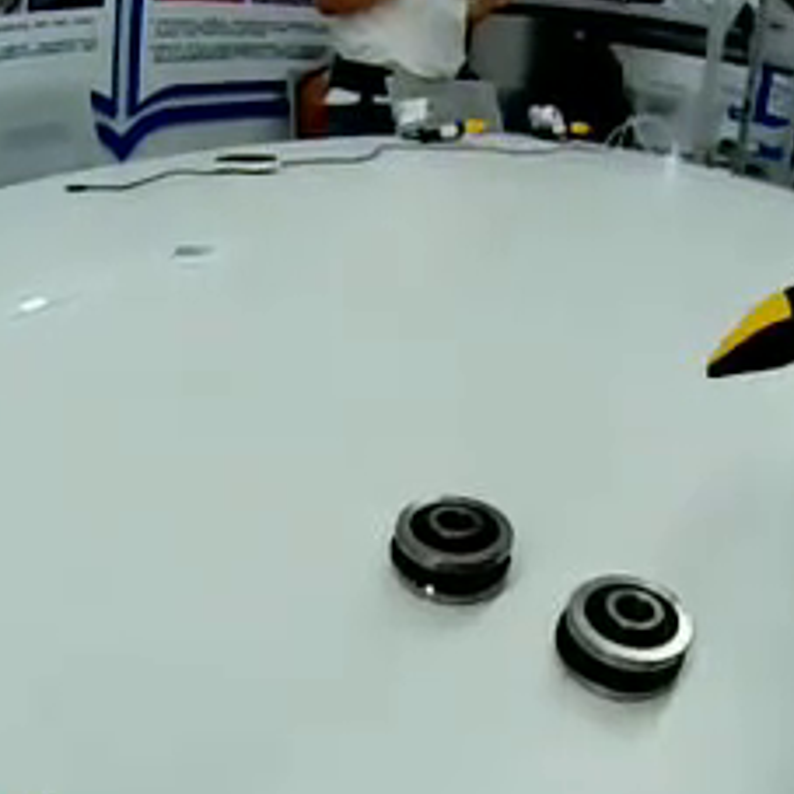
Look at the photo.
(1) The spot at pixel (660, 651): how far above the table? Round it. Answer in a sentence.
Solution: Measured up from the table, the spot at pixel (660, 651) is at 2 cm.
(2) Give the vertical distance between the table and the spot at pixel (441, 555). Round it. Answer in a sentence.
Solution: Relative to the table, the height of the spot at pixel (441, 555) is 2 cm.
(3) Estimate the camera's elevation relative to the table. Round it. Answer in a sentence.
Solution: The lens's height over the table is 17 cm.
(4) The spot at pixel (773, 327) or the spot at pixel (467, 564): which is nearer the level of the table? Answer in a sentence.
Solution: Of the spot at pixel (773, 327) and the spot at pixel (467, 564), the spot at pixel (467, 564) is lower.
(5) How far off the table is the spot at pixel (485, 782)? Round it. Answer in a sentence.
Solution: Measured up from the table, the spot at pixel (485, 782) is at 0 cm.
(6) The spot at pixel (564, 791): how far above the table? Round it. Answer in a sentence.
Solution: Measured up from the table, the spot at pixel (564, 791) is at 0 cm.
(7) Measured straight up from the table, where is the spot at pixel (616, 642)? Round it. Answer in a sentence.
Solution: Measured up from the table, the spot at pixel (616, 642) is at 2 cm.
